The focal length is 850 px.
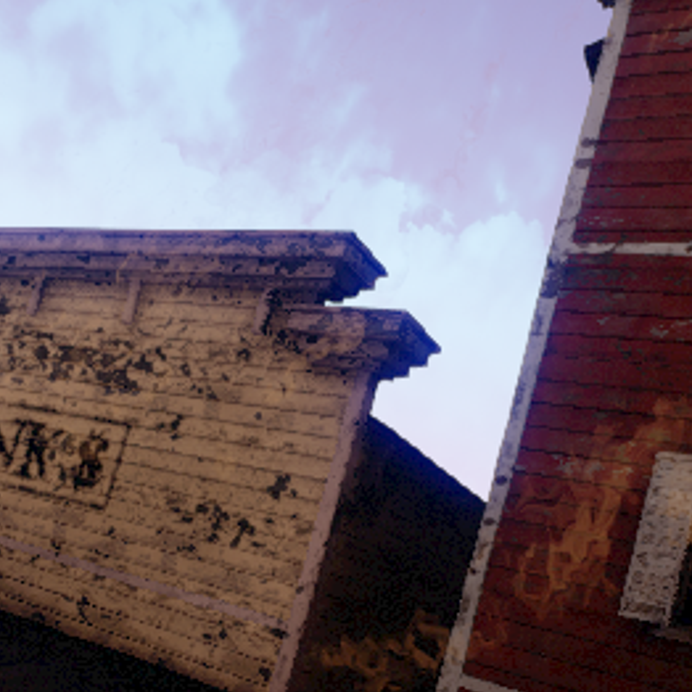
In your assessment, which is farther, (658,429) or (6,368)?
(6,368)

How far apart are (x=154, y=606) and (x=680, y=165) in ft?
21.2

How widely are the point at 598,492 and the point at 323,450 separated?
2623 millimetres

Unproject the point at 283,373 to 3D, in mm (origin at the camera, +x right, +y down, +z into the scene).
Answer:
(-665, 359, 8888)

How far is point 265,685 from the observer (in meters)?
7.55

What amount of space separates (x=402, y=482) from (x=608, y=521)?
278cm

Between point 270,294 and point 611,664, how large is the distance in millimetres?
5016

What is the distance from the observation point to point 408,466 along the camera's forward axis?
30.5ft

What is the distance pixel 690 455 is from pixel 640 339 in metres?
1.14

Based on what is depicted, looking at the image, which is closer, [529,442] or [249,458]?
[529,442]

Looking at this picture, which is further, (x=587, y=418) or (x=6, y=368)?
(x=6, y=368)

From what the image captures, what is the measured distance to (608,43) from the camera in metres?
8.80

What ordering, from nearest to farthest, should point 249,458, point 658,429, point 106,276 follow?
point 658,429 → point 249,458 → point 106,276

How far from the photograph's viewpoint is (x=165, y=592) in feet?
27.7

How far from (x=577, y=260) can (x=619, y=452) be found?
1859mm

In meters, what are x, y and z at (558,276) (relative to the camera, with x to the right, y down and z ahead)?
(1.89, -0.53, 8.06)

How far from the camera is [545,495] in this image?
7300mm

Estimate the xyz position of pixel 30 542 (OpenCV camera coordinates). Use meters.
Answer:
(-3.77, 2.36, 9.56)

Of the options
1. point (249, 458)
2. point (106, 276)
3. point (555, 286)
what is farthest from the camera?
point (106, 276)

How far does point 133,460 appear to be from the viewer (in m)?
9.33

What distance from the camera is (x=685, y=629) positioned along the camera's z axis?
6401 millimetres

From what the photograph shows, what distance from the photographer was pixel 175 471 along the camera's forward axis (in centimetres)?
901

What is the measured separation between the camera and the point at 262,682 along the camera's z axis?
757 cm
